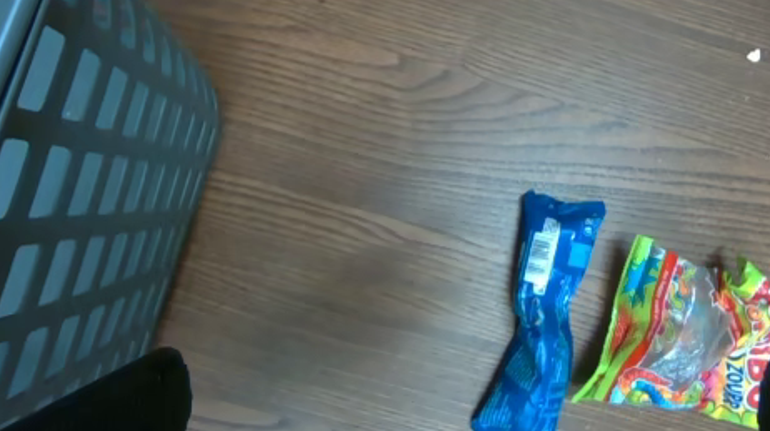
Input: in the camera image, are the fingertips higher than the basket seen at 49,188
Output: No.
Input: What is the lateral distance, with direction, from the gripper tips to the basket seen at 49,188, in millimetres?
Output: 156 mm to the left.
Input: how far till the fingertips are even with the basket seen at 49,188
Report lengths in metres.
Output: Roughly 0.110 m.
